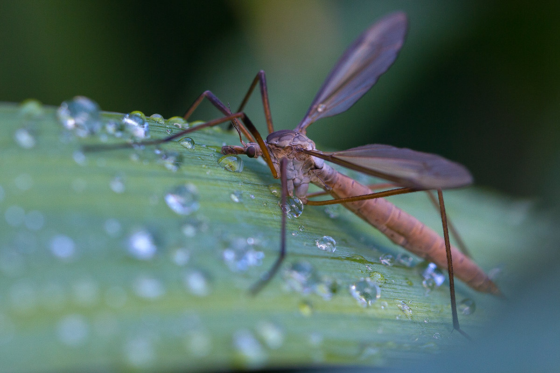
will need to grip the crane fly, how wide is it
0.022 m.
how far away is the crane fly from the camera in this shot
0.035 m.
